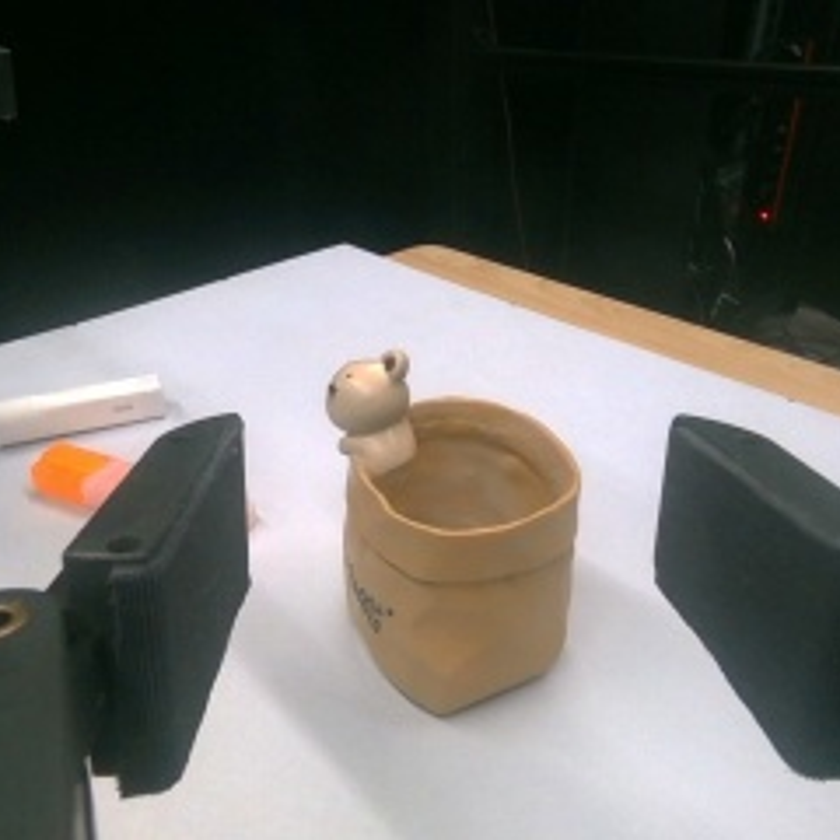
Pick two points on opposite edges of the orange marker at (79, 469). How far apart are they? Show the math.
True span ~ 2.6 cm
Endpoints: (68, 503), (86, 450)
Apparent span = sqrt((86 - 68)**2 + (503 - 450)**2) = 56 px
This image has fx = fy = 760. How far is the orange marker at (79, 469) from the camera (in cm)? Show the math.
Distance from the camera = focal length * true span / apparent span = 760 * 2.6 / 56 = 35.3 cm
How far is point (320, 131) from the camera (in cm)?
135.0
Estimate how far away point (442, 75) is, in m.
1.488
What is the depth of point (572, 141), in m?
1.426
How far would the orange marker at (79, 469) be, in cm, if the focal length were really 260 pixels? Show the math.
Distance from the camera = focal length * true span / apparent span = 260 * 2.6 / 56 = 12.1 cm
